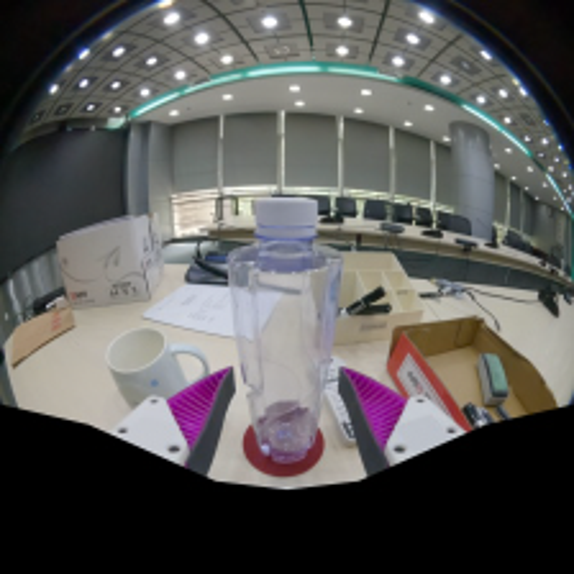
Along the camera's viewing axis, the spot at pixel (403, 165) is 435.8 centimeters out.
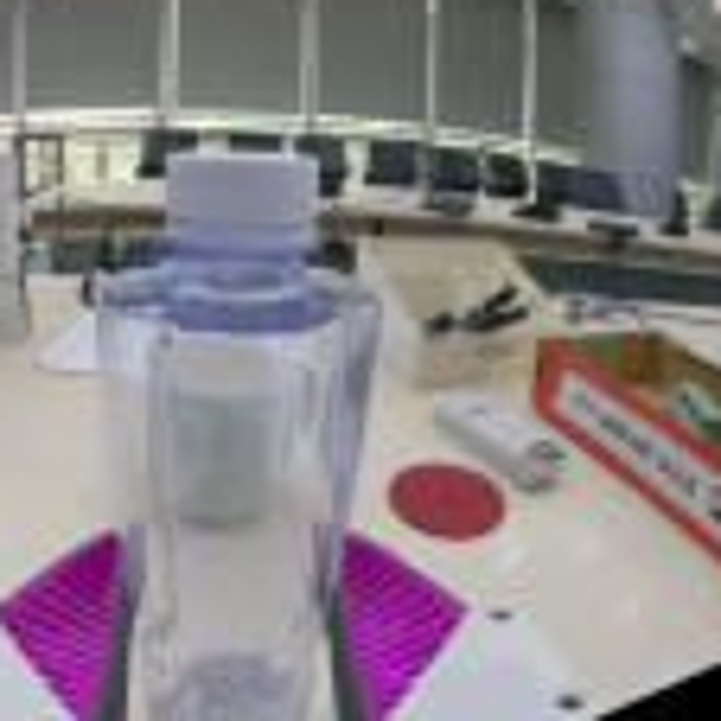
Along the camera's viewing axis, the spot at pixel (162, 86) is 434.6 centimeters out.
